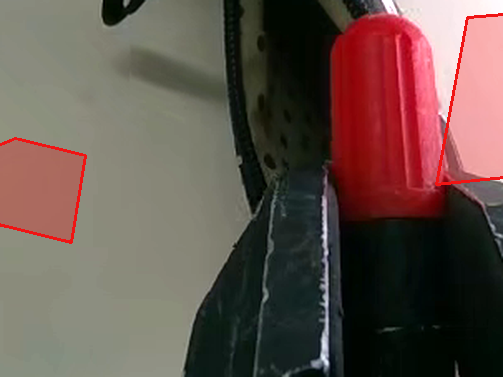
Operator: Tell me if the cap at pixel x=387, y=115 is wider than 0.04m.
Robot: nope
